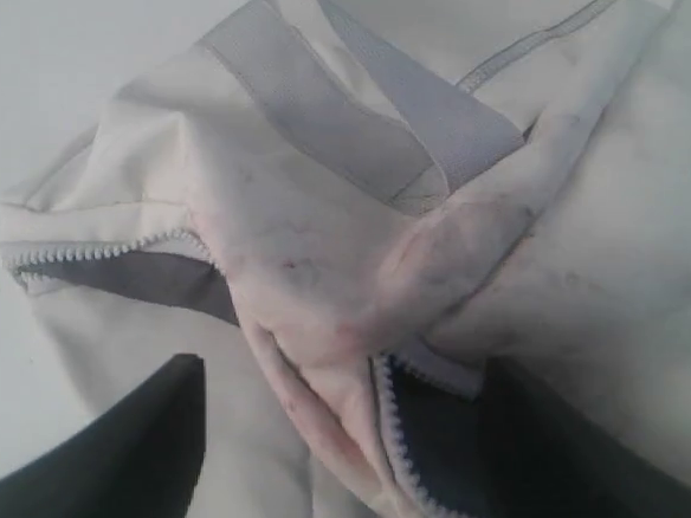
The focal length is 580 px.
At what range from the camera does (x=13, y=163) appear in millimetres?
253

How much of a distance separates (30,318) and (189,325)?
0.214 ft

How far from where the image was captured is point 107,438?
0.082 metres

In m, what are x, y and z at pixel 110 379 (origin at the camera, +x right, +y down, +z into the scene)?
(-0.094, 0.048, 0.237)

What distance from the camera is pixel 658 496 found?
0.074 meters

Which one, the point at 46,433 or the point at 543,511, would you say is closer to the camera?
the point at 543,511

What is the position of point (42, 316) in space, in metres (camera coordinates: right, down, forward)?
(-0.122, 0.023, 0.236)

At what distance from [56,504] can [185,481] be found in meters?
0.041

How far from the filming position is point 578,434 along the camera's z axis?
0.089 metres

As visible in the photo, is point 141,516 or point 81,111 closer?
point 141,516

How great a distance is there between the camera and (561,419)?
0.093 meters

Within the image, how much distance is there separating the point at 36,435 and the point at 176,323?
7.2cm

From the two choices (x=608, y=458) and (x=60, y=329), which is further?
(x=60, y=329)

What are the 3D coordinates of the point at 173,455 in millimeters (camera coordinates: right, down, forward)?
(-28, 32, 97)

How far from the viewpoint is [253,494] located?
22.9 centimetres

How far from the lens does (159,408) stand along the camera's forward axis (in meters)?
0.091

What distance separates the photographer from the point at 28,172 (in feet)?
0.817

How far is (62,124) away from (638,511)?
266 millimetres

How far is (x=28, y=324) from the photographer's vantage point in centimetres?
24.2

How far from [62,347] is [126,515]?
18.0 centimetres

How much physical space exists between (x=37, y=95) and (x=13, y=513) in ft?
0.814
